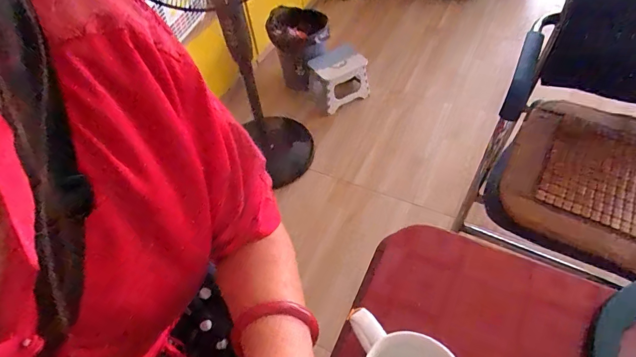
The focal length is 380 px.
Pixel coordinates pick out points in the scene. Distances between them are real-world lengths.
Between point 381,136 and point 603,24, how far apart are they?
2.996 feet

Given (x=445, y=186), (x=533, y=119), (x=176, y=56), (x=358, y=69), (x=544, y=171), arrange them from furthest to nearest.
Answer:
(x=358, y=69)
(x=445, y=186)
(x=533, y=119)
(x=544, y=171)
(x=176, y=56)

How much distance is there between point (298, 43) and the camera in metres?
1.55

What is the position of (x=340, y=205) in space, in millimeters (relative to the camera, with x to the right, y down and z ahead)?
(88, 108, 1489)

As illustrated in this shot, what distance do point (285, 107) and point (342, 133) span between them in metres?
0.31

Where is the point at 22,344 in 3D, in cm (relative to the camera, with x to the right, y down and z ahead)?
(-17.1, 9.6, 21.8)

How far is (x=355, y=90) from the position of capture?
1619 mm

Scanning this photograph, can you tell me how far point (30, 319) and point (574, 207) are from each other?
0.89m

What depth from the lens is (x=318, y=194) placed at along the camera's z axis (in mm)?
1527

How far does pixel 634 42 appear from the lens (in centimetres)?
79.6

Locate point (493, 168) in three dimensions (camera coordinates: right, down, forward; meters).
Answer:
(0.396, -0.023, 0.847)

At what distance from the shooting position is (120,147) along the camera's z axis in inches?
8.91

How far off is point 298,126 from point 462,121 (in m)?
0.72

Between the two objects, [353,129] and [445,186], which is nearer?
[445,186]

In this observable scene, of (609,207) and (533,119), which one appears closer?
(609,207)

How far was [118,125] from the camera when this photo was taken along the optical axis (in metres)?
0.22

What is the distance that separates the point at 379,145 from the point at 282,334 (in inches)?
53.24

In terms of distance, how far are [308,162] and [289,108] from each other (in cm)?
34.7

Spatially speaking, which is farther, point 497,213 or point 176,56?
point 497,213

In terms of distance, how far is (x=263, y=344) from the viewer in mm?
292

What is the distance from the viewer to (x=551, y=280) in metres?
0.42

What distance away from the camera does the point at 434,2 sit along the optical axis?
5.890ft

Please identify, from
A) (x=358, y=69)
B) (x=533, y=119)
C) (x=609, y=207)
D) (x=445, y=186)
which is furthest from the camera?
(x=358, y=69)
